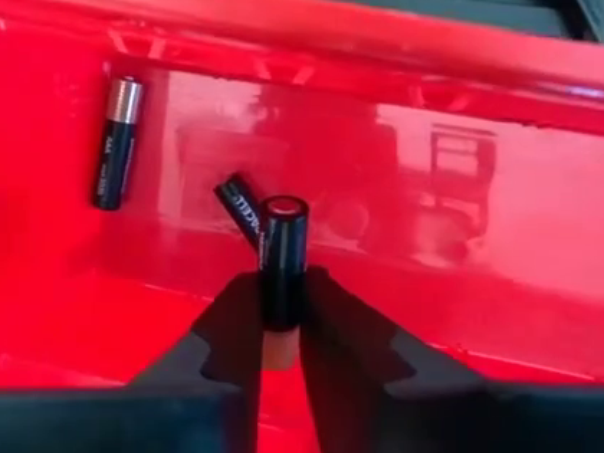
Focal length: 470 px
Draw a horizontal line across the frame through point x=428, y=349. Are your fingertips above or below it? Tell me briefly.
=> In the frame, the fingertips are above point x=428, y=349.
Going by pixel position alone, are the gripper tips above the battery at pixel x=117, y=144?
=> No.
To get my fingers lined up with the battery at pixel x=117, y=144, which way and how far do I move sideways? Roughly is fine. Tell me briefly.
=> 50mm left, roughly.
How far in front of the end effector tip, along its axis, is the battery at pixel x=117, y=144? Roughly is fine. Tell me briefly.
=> Approx. 56mm.
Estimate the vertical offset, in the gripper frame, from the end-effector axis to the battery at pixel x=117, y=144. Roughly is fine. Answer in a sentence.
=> Nudge it 24mm up.
